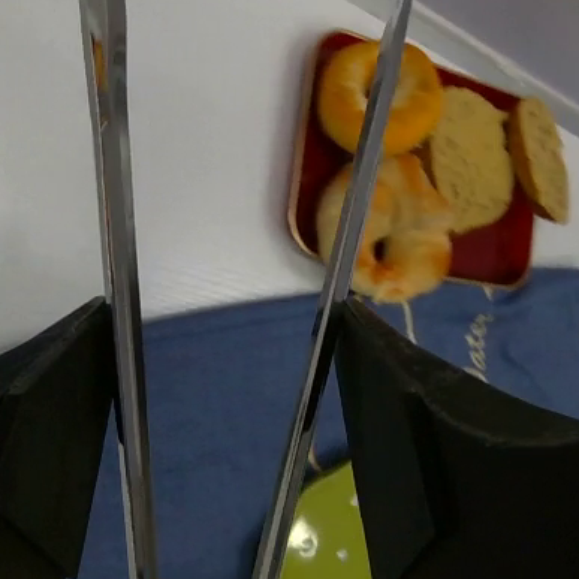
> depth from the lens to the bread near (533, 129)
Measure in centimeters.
47.2 centimeters
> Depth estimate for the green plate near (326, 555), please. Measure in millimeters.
415 millimeters
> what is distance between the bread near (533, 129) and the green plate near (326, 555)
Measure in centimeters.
36.5 centimeters
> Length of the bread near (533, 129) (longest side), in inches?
3.9 inches
